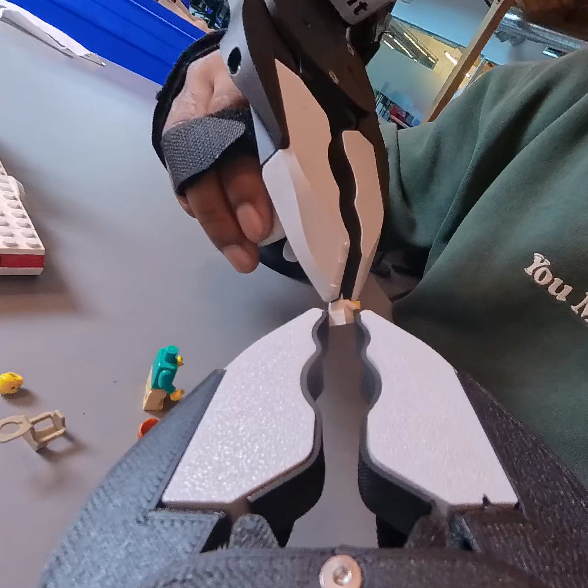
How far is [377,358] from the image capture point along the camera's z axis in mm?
96

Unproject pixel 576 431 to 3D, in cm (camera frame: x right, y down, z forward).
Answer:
(18.0, 8.8, 19.0)

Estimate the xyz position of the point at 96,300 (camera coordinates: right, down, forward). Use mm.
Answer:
(-106, 7, 212)

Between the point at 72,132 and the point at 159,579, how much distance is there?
15.35 inches

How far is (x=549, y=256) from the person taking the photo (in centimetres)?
23.3

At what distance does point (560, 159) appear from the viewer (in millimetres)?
258

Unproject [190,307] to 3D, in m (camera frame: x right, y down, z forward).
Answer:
(-0.064, 0.012, 0.240)

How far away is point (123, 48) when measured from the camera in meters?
0.63

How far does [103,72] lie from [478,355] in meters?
0.56

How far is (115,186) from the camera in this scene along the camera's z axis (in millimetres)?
317

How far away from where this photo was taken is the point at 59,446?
14.4cm

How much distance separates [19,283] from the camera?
201 mm

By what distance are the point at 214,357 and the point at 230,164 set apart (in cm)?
11.0

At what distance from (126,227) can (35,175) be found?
0.07 metres

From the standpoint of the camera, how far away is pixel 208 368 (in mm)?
205

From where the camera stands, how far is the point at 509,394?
22.9cm

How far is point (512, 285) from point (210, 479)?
262 millimetres
